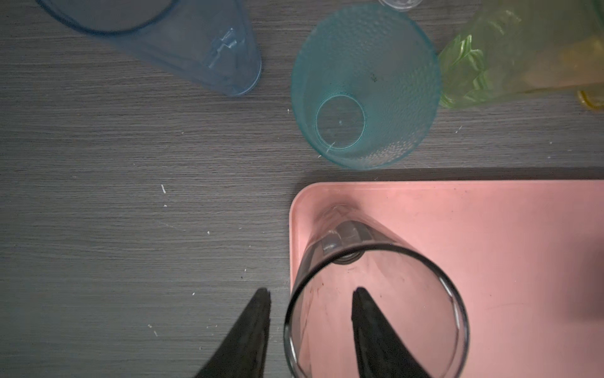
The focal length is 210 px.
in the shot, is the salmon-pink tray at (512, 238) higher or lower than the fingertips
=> Higher
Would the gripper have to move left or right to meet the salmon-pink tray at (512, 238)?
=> Right
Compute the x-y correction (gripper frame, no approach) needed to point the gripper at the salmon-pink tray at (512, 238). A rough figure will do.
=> Right by 23 cm, then down by 7 cm
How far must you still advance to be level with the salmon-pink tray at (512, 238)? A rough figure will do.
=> 12 cm
